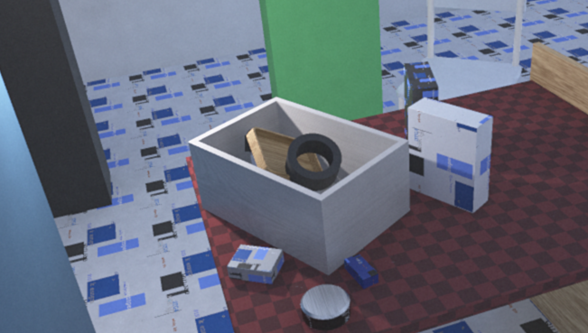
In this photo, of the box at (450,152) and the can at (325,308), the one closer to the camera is the can.
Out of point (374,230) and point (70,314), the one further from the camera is point (70,314).
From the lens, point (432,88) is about 136 cm away.
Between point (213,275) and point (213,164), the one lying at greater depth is point (213,275).
